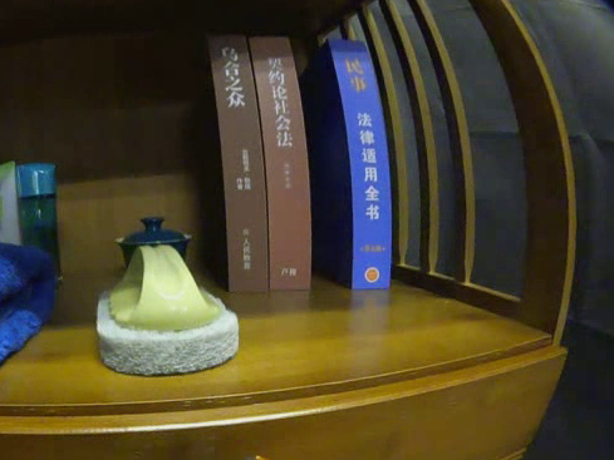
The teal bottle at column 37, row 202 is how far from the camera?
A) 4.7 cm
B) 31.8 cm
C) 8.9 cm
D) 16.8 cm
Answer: B) 31.8 cm
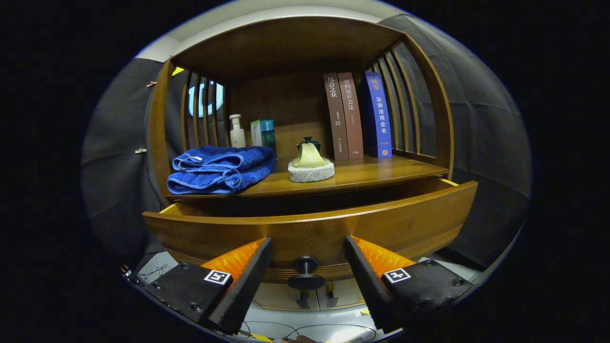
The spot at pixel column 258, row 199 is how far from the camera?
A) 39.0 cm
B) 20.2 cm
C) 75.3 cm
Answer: B) 20.2 cm
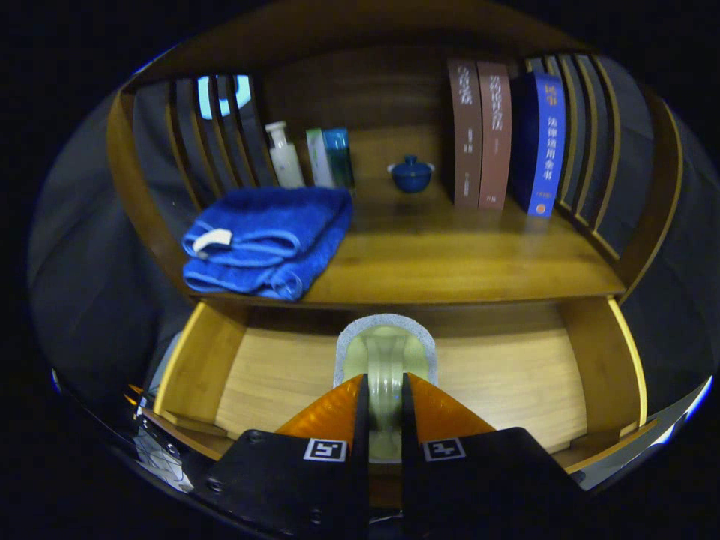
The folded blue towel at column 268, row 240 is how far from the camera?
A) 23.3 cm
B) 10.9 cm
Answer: A) 23.3 cm
